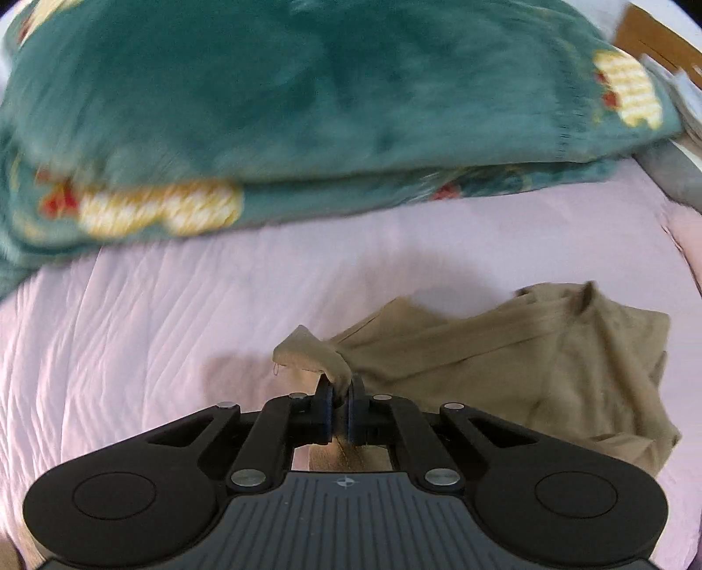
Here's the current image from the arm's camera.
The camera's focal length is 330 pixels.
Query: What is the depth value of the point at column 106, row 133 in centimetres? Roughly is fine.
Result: Approximately 19 centimeters.
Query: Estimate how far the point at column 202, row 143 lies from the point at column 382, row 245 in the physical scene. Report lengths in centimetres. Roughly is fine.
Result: Looks like 24 centimeters.
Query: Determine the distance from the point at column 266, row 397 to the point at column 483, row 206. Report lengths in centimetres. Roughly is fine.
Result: It comes to 38 centimeters.
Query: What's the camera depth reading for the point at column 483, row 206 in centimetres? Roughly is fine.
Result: The camera is 43 centimeters from the point at column 483, row 206.
